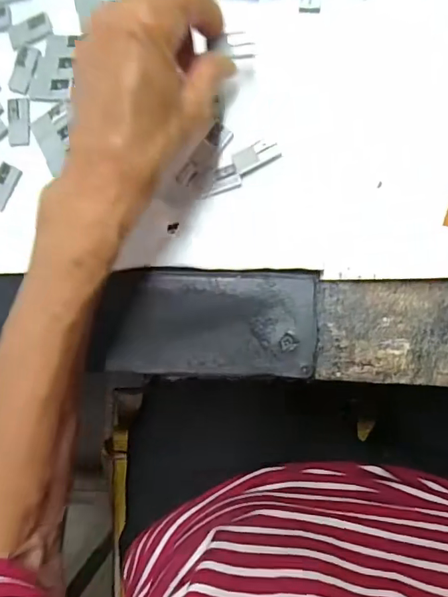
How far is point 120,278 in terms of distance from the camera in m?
0.267

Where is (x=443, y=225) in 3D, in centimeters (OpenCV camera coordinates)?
(11.7, -3.9, 25.7)

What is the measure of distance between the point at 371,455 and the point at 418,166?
0.276 metres

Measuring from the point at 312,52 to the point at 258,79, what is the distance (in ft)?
0.113

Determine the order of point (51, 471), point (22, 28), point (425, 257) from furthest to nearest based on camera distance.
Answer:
point (22, 28), point (425, 257), point (51, 471)

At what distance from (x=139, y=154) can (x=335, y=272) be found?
126mm

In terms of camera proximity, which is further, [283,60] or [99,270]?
[283,60]

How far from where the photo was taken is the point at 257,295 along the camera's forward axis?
0.263 m

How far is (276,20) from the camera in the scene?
28.1 cm

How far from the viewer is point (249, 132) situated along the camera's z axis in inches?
10.93

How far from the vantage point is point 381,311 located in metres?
0.268

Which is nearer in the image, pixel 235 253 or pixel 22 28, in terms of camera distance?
pixel 235 253

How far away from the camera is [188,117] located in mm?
217

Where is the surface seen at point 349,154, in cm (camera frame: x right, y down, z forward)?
(7.1, -8.1, 27.1)

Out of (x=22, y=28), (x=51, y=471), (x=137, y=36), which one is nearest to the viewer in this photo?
(x=137, y=36)

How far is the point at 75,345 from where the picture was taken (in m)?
0.219

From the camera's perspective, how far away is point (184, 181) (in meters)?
0.280

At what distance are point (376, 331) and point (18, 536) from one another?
0.207 meters

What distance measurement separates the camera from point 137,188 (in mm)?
204

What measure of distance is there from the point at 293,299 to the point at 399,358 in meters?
0.068

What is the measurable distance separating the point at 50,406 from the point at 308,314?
139mm

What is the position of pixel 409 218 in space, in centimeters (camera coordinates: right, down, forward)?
(10.1, -4.3, 26.1)
